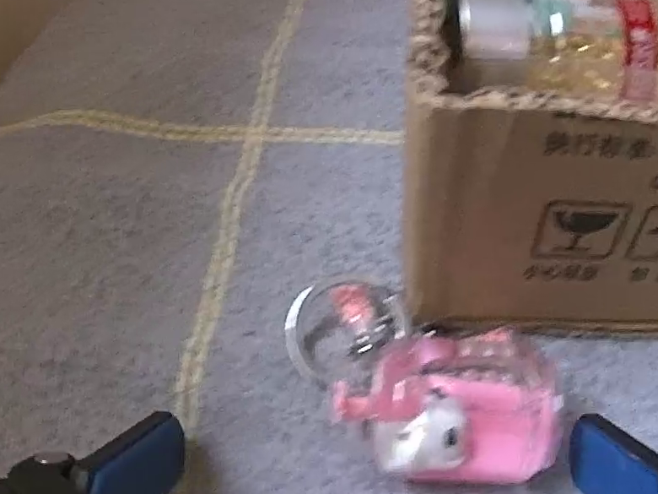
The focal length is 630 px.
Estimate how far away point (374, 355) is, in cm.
16.5
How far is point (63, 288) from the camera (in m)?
0.175
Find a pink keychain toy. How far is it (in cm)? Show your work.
Pixel: (440, 406)
Edges: (392, 474), (438, 335)
Size in the image = √((438 - 392)² + (474 - 335)²) = 146 px
Physical size ≈ 3.4 cm
Depth = focal length · physical size / size in the image = 630 · 3.4 / 146 = 14.7 cm
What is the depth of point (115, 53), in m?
0.251
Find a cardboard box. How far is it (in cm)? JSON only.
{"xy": [548, 209], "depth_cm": 13.1}
